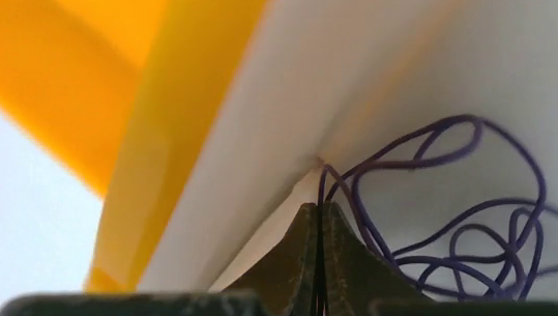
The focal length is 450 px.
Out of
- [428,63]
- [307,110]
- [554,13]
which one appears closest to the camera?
[554,13]

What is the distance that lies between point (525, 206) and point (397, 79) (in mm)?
52

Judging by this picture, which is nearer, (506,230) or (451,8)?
(451,8)

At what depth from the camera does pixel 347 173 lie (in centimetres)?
14.8

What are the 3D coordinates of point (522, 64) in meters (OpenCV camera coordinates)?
(0.060, -0.023, 0.104)

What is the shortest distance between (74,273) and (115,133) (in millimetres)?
152

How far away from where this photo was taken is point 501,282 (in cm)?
13.5

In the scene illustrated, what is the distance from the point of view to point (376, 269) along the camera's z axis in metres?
0.09

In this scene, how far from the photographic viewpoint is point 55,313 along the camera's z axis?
0.113 feet

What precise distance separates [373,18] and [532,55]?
0.137 ft

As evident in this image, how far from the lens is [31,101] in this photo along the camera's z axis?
0.598 feet

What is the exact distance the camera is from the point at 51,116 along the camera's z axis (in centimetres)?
18.2

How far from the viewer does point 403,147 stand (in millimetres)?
133

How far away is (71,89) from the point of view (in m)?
0.18

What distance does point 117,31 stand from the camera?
17.5 cm

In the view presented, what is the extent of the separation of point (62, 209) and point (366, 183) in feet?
0.62

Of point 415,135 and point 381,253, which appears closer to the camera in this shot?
point 415,135

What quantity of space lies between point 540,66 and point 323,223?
0.220 ft

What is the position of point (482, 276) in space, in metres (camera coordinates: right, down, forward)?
(0.066, 0.038, 0.138)

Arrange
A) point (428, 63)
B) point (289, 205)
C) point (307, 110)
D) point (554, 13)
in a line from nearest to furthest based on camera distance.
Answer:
point (554, 13), point (428, 63), point (307, 110), point (289, 205)

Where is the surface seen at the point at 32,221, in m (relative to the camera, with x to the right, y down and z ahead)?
(-0.149, 0.038, 0.288)

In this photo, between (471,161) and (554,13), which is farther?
(471,161)

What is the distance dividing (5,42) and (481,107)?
0.18 meters
